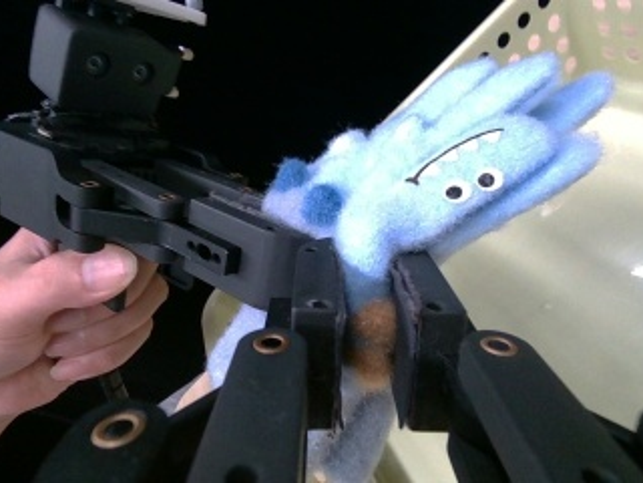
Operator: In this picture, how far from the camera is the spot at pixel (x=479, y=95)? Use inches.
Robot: Approximately 3.9 in.
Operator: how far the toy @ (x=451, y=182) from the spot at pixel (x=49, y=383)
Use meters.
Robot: They're about 0.192 m apart.
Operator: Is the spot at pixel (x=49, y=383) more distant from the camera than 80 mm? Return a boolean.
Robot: true
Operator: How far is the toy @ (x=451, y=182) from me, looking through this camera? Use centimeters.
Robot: Roughly 9.1 cm from the viewpoint.
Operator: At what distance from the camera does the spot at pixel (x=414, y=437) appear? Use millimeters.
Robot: The depth is 230 mm.
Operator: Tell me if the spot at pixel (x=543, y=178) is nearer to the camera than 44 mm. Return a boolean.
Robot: false
